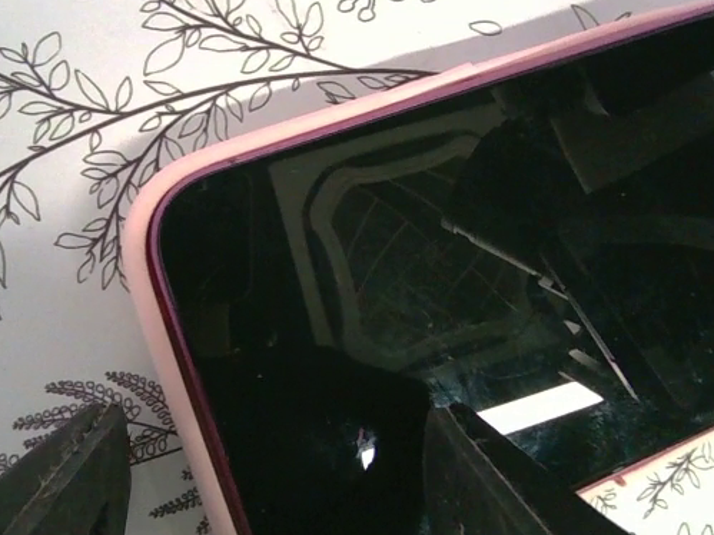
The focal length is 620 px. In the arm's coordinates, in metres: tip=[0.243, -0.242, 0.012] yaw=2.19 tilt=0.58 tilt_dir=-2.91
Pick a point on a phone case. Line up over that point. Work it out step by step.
Phone case: pixel (150, 259)
Where the gripper would land: (277, 437)
Gap right in the picture ≈ -0.020 m
Gap up in the picture ≈ 0.028 m
Picture right, in the arm's axes = (cos(yaw), sin(yaw)) = (cos(2.19), sin(2.19)) = (-0.580, 0.814)
Picture up, in the arm's axes = (-sin(yaw), cos(yaw)) = (-0.814, -0.580)
Move = gap right · picture right + gap up · picture up = -0.020 · (-0.580, 0.814) + 0.028 · (-0.814, -0.580) = (-0.011, -0.033) m
Goal = tip + move = (0.243, -0.242) + (-0.011, -0.033) = (0.232, -0.275) m
Length of the move = √((-0.011)² + (-0.033)²) = 0.035 m
Lined up already (within 0.02 m)? 0.035 ≥ 0.02, so no
